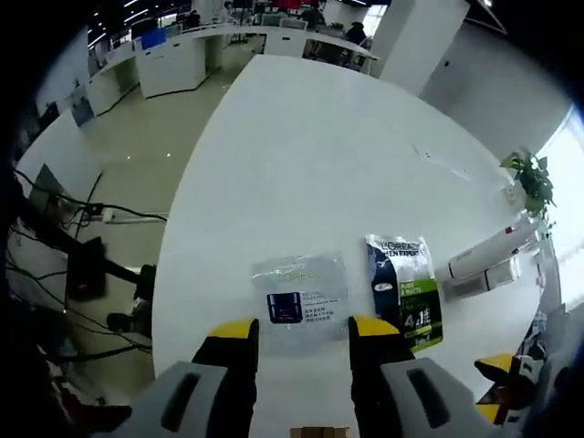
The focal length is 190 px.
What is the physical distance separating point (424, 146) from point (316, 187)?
0.35m

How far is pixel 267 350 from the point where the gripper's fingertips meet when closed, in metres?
0.08

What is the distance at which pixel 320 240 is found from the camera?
0.22 meters

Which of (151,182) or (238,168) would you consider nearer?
(238,168)

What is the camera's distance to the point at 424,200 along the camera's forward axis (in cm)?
28.7

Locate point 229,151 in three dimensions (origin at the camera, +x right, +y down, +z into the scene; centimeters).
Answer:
(-9.9, -11.2, 24.2)

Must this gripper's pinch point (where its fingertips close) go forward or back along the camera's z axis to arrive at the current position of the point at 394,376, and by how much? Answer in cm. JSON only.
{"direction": "back", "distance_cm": 7.6}

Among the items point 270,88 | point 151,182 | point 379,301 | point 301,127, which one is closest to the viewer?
point 379,301

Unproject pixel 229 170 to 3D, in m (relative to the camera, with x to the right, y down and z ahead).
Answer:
(-0.091, -0.078, 0.229)

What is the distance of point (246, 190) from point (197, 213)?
65mm

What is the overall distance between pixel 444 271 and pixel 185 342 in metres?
0.33

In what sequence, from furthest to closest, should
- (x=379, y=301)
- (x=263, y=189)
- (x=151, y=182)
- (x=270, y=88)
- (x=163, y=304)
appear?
(x=151, y=182) → (x=270, y=88) → (x=263, y=189) → (x=379, y=301) → (x=163, y=304)

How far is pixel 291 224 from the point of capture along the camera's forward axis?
21.7 cm

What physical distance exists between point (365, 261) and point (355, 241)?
0.03 meters

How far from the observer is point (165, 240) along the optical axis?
17.9cm

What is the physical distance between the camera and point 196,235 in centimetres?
18.9

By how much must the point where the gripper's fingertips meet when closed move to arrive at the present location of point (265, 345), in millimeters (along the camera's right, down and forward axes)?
(-32, 61, 37)

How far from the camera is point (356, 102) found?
376mm

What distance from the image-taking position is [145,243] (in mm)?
831

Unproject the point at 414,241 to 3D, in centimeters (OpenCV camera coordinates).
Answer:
(16.6, 1.6, 24.5)

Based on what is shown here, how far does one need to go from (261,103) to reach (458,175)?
510mm

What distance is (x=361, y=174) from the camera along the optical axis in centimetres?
27.2

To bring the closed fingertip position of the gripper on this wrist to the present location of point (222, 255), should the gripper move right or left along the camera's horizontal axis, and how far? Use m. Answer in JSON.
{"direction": "left", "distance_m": 0.078}

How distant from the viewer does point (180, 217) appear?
193 mm

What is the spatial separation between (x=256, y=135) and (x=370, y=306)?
11.03 inches

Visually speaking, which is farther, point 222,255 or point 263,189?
point 263,189
